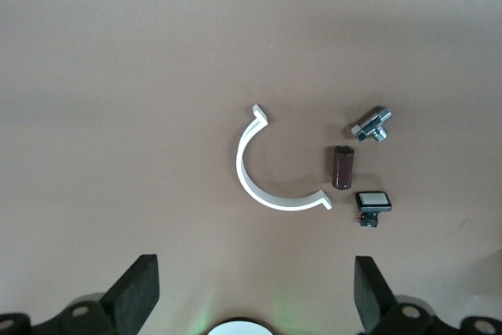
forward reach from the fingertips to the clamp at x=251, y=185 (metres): 0.35
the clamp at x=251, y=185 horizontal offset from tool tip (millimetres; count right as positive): -31
